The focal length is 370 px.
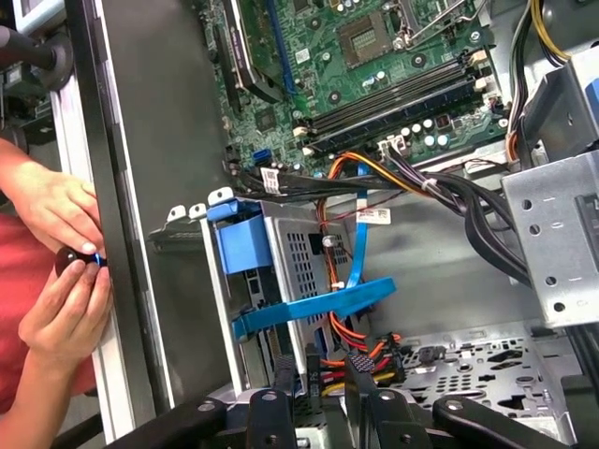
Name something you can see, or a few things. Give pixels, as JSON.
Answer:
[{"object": "blue ribbon cable", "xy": [323, 304]}]

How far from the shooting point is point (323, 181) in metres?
0.270

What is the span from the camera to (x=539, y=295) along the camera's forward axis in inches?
5.57

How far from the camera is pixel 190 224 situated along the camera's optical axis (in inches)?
9.79

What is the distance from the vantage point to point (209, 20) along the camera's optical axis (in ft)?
1.305

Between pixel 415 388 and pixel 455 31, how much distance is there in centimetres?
26.8

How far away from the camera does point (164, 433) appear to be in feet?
0.318

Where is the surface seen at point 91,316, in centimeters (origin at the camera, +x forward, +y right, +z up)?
(43.9, -24.6, -10.3)

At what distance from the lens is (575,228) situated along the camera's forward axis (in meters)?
0.136

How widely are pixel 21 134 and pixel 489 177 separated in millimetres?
794

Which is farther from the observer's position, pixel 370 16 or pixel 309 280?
pixel 370 16

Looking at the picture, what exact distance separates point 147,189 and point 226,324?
0.106m

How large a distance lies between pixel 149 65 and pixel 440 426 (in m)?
0.306

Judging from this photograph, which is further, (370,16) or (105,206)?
(370,16)

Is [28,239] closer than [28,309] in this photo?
No

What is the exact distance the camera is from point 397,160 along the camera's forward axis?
10.27 inches

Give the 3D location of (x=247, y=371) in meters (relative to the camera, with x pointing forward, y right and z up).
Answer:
(0.208, -0.028, -0.080)

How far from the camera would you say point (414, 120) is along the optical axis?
0.295 m
